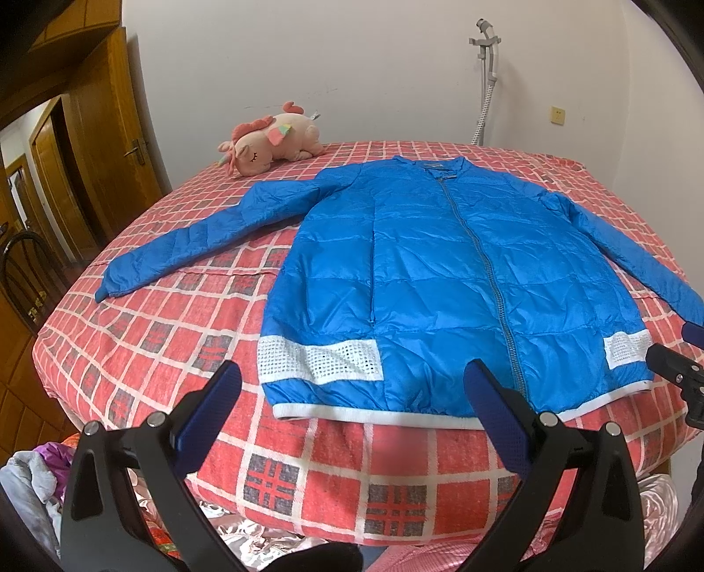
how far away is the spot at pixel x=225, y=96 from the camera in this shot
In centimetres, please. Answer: around 105.7 cm
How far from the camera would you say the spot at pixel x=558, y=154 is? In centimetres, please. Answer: around 98.5 cm
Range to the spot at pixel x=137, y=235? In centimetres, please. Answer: around 48.8 cm
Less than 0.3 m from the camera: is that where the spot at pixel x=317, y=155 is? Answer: no
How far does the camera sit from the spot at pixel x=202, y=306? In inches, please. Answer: around 11.6 in
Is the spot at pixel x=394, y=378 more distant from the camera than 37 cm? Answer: no
